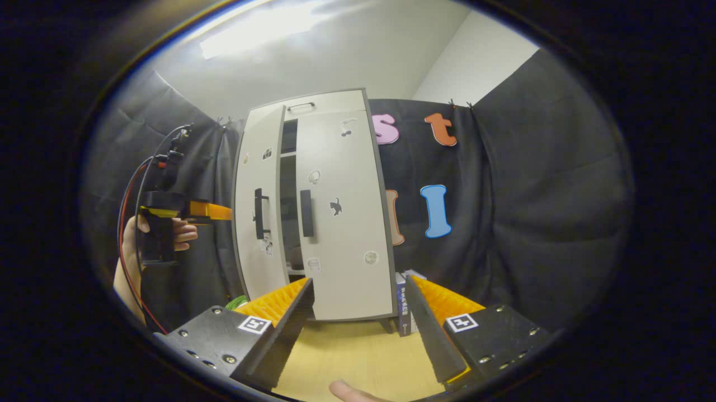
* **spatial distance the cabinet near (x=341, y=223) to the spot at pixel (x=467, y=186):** 81.4 cm
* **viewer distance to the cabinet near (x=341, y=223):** 52.3 cm
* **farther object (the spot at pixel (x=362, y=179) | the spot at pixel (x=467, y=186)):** The spot at pixel (x=467, y=186)
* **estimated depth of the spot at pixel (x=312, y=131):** 57.1 cm
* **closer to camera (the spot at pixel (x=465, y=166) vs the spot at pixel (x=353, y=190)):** The spot at pixel (x=353, y=190)
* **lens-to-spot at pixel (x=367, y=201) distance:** 53.9 cm
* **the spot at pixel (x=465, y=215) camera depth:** 90.5 cm
